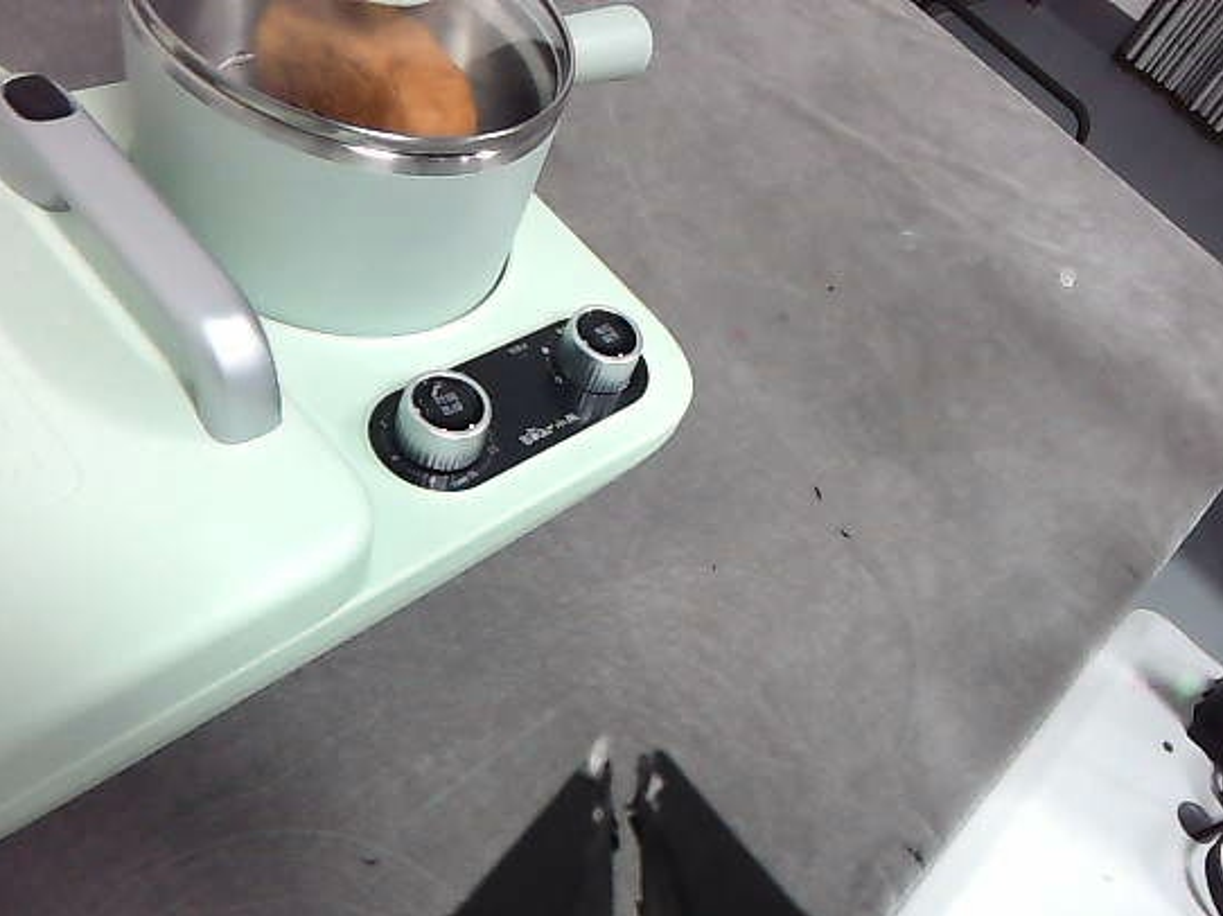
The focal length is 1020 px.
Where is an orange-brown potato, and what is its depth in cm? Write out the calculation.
Location: (355, 62)
Endpoints: (256, 40), (470, 87)
Apparent size = sqrt((470 - 256)^2 + (87 - 40)^2) = 219 px
Real size: about 7.8 cm
Depth = focal length * real size / apparent size = 1020 * 7.8 / 219 = 36.3 cm
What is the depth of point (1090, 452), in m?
0.620
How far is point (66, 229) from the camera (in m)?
0.342
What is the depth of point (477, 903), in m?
0.087
